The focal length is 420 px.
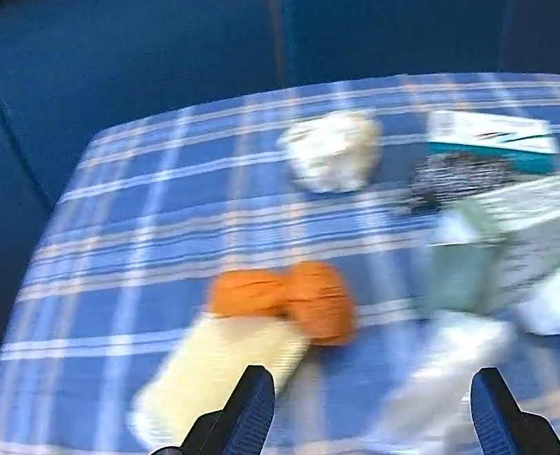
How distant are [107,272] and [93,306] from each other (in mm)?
26

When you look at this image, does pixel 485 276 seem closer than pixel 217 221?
Yes

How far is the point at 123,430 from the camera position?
182 millimetres

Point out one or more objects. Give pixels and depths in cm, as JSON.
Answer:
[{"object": "pale paper ball", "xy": [331, 148], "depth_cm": 24.3}, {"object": "teal box", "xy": [490, 137], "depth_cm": 26.2}, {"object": "dark foil scrap", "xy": [454, 178], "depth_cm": 21.8}, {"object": "white wrapper", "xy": [447, 380], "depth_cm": 14.5}, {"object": "green carton", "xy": [516, 234], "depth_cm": 15.6}]

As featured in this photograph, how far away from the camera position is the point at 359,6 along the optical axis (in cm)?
55.6

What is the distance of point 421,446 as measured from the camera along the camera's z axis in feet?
0.443

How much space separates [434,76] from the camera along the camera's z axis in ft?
1.257

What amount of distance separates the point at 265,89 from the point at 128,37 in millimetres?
213

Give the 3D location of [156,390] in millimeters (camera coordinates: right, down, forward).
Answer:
(-57, 68, 170)

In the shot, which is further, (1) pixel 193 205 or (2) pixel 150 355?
(1) pixel 193 205

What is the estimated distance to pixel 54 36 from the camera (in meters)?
0.414

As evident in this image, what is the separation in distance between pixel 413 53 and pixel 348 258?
0.545 m

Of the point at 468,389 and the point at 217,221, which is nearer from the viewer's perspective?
the point at 468,389

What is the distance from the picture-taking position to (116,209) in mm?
310

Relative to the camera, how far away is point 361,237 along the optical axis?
0.793 ft

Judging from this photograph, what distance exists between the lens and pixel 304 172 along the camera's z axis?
10.07 inches

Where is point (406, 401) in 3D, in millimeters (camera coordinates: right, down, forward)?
(44, 63, 140)

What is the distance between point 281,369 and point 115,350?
0.103m
